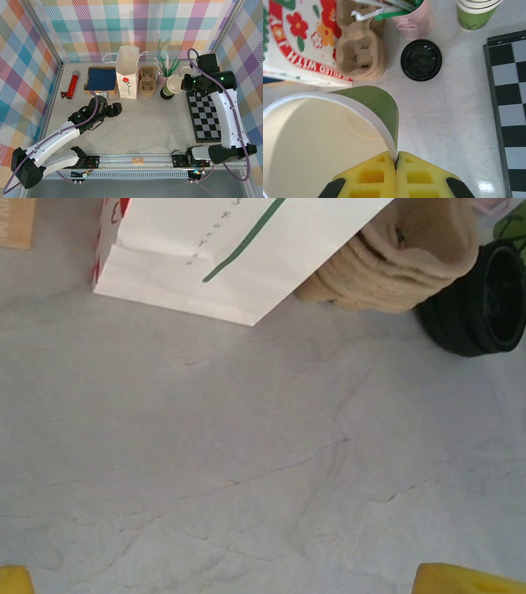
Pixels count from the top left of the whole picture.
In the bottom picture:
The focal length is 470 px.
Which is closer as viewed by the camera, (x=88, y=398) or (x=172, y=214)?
(x=172, y=214)

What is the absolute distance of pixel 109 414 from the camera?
0.856ft

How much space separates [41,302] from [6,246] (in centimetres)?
3.8

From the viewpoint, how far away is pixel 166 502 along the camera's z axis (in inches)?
10.32

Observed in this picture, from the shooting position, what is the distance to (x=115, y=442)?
258mm

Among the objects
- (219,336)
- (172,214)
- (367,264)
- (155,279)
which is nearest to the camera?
(172,214)

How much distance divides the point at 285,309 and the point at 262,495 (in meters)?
0.140

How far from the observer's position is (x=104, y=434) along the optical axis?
256mm

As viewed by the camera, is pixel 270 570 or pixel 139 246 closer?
pixel 139 246

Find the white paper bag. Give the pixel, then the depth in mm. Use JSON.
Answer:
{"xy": [285, 207], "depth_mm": 221}

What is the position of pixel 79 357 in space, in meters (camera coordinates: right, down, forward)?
(-0.106, -0.022, 0.262)

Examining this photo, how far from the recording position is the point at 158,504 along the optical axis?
259 mm

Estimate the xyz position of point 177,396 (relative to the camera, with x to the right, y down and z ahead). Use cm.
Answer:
(-5.3, 0.0, 28.7)

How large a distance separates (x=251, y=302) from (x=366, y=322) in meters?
0.130

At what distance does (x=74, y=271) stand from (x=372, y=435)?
0.236 metres

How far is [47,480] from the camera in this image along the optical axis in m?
0.233

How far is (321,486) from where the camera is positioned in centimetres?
32.0

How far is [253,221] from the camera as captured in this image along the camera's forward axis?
0.229 m
